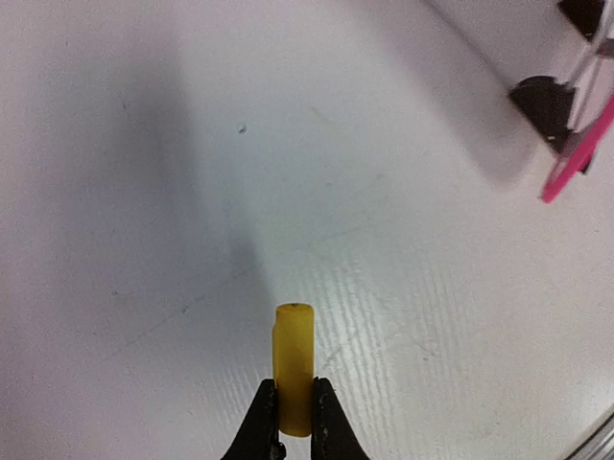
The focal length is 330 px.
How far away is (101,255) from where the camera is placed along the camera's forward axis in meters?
0.140

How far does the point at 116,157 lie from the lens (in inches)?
5.58

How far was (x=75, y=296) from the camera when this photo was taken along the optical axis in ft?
0.451

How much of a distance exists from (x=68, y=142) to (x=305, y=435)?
0.171 meters

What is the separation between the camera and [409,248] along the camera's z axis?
6.25 inches

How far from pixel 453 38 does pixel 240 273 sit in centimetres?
18.7

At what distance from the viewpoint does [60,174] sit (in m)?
0.138

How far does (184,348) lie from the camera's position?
0.144 metres

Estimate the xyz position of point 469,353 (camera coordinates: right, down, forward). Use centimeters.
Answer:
(9.9, 7.5, 16.3)

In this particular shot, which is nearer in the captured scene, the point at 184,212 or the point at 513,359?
the point at 184,212

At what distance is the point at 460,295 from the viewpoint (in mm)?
162

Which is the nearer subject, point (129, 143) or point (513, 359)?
point (129, 143)

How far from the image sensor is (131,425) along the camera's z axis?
0.455 ft

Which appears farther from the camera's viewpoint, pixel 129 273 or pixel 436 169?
pixel 436 169

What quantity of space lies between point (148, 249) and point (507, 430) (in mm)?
259

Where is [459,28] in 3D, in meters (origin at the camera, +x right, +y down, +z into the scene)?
(0.104, -0.127, 0.168)

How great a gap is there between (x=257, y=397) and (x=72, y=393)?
0.450ft

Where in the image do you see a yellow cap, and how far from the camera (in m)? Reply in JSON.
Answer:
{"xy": [294, 369], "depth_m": 0.084}
